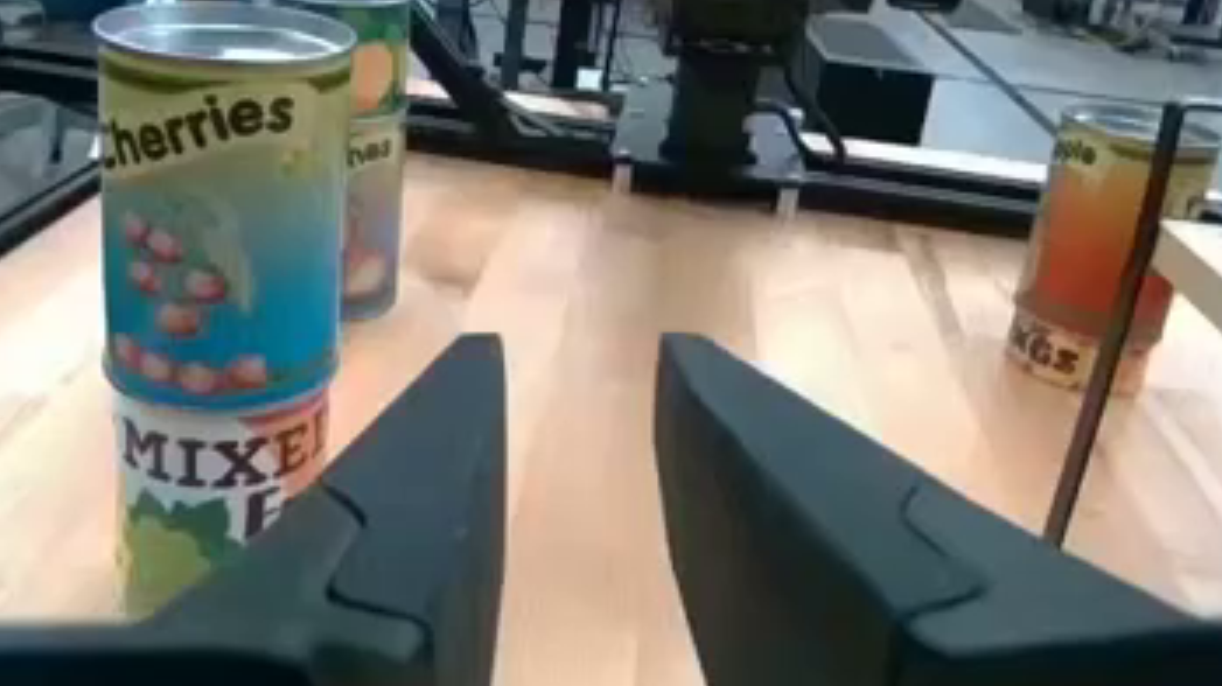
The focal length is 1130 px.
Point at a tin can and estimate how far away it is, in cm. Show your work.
Location: (222, 68)
Edges: (103, 208), (341, 208)
Span in pixels = 341 - 103 = 238 px
Real span ≈ 6.1 cm
Depth = focal length × real span / span in pixels = 1130 × 6.1 / 238 = 29.0 cm
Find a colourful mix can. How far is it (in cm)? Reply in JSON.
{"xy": [376, 103], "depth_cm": 50.7}
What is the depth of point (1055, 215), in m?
0.533
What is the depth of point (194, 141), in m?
0.275
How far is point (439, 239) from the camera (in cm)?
63.7
